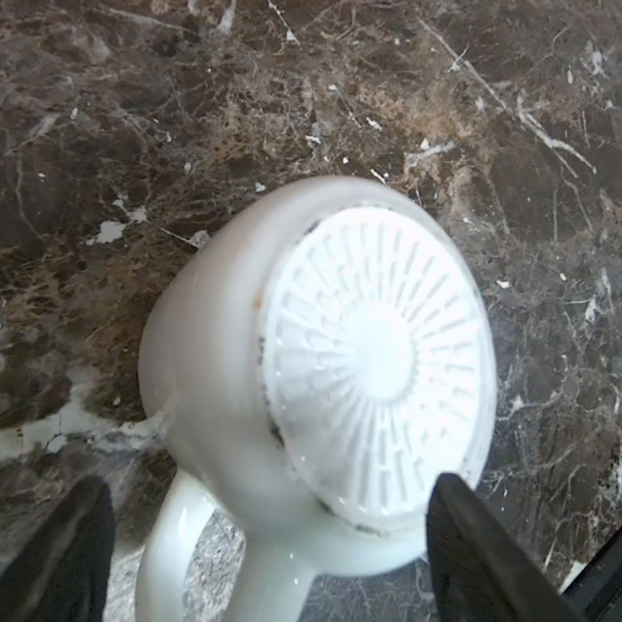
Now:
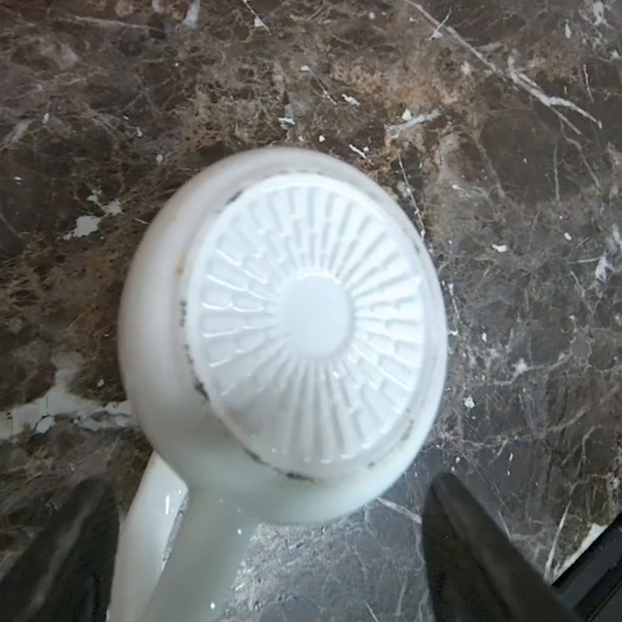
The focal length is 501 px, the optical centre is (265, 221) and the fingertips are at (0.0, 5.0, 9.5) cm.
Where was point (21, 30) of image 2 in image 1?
[53, 17]
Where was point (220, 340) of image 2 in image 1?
[293, 380]
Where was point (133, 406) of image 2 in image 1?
[193, 444]
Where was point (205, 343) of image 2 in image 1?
[279, 383]
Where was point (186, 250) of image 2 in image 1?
[264, 282]
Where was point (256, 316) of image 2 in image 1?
[327, 355]
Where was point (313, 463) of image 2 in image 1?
[378, 514]
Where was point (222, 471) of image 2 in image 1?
[290, 522]
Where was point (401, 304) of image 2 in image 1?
[459, 349]
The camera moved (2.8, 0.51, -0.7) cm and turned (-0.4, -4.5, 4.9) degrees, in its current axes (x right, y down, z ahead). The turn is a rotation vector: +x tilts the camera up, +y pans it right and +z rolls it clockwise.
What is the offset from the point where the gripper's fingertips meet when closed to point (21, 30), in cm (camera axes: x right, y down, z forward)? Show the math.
In image 1: (53, 17)
Lens distortion: small
With the camera's turn undone = (53, 17) rotated by (0.4, 4.5, -4.9) degrees = (81, 36)
Shift in x = 81 - 21 = 60 px
Pixels from centre = 81 - 265 = -184 px
Depth = (focal length * move right - pixels from centre * move ahead) / shift = (501 * 2.8 - (-184) * (-0.7)) / 60 = (1402.8 - 128.8) / 60 = 1274 / 60 = 21.2 cm
Right of the camera ~ -10.4 cm
Down from the camera ~ -7.6 cm
Offset = (right, down, depth) - fingertips = (-10.4, -7.6, 21.2) - (0.0, 5.0, 9.5) = (-10.4, -12.6, 11.7) cm
Between the fingers? no
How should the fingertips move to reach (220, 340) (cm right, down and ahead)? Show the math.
In image 1: (293, 380)
Lens distortion: small
With the camera's turn undone = (293, 380) rotated by (0.4, 4.5, -4.9) degrees = (346, 373)
Shift in x = 346 - 220 = 126 px
Pixels from centre = 346 - 265 = 81 px
Depth = (focal length * move right - pixels from centre * move ahead) / shift = (501 * 2.8 - 81 * (-0.7)) / 126 = (1402.8 - (-56.7)) / 126 = 1459.5 / 126 = 11.6 cm
Right of the camera ~ -1.1 cm
Down from the camera ~ 2.6 cm
Offset = (right, down, depth) - fingertips = (-1.1, 2.6, 11.6) - (0.0, 5.0, 9.5) = (-1.1, -2.4, 2.1) cm
Between the fingers? no
